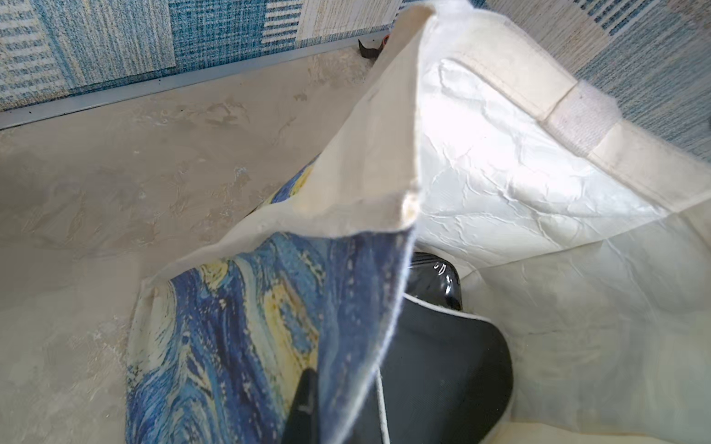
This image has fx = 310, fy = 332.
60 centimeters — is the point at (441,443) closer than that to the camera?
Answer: Yes
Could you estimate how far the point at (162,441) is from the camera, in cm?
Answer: Around 19.4 centimeters.
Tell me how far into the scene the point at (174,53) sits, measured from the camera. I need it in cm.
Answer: It's about 38.5 centimeters away.
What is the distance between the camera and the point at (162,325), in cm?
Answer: Depth: 25.1 centimeters.
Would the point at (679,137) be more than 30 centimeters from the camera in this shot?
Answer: Yes
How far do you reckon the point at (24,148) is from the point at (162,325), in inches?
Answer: Looks like 9.3 inches.
